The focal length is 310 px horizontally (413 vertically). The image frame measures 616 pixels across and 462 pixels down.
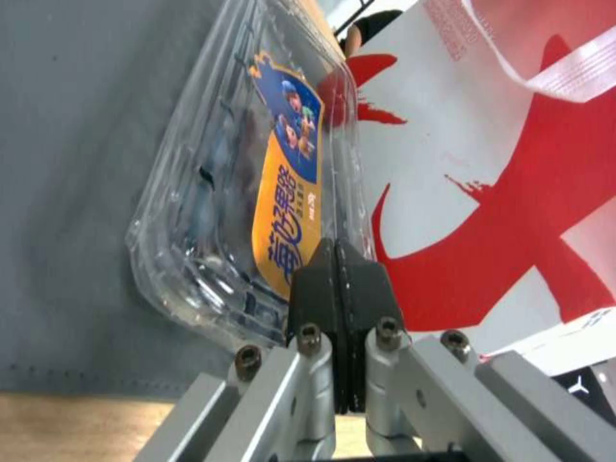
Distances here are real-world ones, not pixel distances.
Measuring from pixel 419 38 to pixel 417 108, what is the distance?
7.3 centimetres

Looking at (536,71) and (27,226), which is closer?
(27,226)

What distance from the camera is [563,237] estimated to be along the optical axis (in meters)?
0.201

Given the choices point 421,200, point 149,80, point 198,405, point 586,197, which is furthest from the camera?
point 421,200

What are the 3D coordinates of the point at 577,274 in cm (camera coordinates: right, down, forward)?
(16.9, 1.9, 19.4)

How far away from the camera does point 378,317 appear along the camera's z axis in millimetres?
104

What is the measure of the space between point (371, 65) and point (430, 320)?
0.220m

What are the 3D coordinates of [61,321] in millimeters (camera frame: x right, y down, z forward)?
(-69, 18, 86)

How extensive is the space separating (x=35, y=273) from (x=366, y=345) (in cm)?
9.5

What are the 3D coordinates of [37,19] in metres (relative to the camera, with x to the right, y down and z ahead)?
(-0.094, -0.056, 0.108)

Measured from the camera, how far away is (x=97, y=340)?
9.2cm

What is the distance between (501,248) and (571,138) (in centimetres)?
6.9

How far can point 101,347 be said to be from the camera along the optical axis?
9.3 cm

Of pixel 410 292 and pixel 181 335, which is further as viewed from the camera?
pixel 410 292

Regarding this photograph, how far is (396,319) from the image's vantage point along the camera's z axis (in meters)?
0.101

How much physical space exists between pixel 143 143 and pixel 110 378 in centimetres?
7.2

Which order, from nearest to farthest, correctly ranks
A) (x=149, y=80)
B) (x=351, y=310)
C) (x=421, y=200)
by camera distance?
(x=351, y=310) < (x=149, y=80) < (x=421, y=200)

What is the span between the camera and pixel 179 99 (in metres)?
0.159

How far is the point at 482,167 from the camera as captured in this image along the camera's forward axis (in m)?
0.236

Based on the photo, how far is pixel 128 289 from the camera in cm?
10.6

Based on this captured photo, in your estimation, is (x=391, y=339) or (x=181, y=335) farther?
(x=181, y=335)

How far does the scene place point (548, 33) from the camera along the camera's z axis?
22.7 cm

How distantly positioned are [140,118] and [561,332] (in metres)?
0.254
